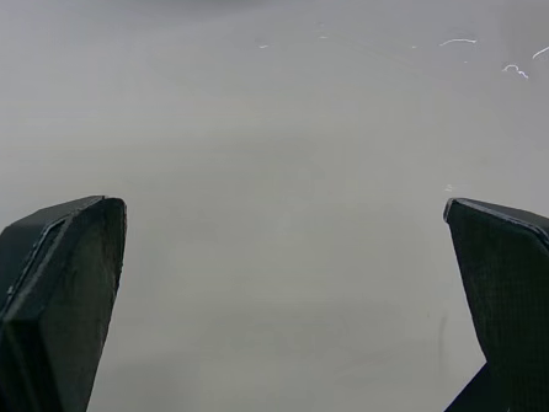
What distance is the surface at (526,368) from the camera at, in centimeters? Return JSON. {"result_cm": 7.1}
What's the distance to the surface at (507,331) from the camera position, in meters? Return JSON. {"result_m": 0.076}
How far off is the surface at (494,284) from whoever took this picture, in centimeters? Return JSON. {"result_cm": 8.0}
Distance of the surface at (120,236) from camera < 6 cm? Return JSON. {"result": false}
